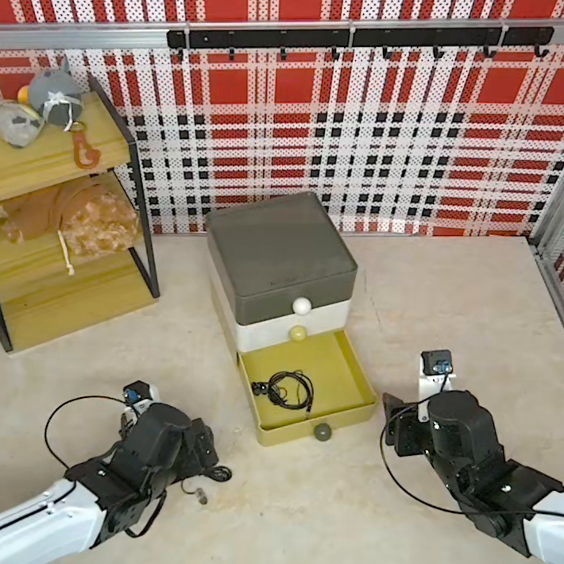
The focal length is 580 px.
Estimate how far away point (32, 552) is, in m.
0.524
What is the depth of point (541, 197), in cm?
120.4
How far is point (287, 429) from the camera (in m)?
0.910
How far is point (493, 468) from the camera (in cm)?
65.1
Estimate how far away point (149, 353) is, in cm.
107.6
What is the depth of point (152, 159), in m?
1.142
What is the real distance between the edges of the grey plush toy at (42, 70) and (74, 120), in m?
0.090
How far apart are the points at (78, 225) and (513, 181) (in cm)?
85.3
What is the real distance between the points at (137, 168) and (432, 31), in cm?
50.2
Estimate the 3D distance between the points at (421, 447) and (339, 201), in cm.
63.3
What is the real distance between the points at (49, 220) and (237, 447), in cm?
47.1
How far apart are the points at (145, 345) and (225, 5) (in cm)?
58.8
